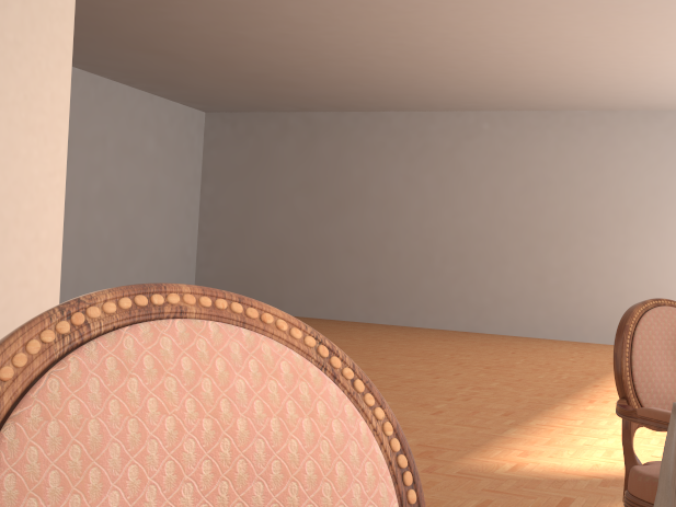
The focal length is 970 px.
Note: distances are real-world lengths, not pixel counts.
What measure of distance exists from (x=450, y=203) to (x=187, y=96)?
208 inches

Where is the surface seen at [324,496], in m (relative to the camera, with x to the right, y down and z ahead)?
(-0.01, 0.17, 0.67)

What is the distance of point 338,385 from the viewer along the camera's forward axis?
721 millimetres

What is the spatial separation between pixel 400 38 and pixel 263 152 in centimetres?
709

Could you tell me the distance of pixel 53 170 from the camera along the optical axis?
4084 mm

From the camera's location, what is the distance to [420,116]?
1830 cm

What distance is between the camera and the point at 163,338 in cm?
65

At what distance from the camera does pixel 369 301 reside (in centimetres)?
1851

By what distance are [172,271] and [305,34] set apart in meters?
7.58

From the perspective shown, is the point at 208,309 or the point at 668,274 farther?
the point at 668,274

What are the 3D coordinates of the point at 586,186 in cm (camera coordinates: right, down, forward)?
(430, -114, 1709)

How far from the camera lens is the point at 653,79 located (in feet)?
47.1

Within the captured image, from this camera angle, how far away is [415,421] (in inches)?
250

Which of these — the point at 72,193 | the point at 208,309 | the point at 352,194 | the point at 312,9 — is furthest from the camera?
the point at 352,194

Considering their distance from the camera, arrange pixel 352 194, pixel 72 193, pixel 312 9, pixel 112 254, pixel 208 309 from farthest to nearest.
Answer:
pixel 352 194 → pixel 112 254 → pixel 72 193 → pixel 312 9 → pixel 208 309

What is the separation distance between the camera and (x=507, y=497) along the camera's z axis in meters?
4.25

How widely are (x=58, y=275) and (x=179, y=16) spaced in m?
8.86

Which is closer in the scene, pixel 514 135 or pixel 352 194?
pixel 514 135

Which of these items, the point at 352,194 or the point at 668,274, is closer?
the point at 668,274

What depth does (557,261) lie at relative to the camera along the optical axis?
56.5ft

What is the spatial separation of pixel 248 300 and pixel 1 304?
3366 mm

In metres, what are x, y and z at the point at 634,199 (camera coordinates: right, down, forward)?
(5.03, -0.90, 16.77)

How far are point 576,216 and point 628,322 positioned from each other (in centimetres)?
1454
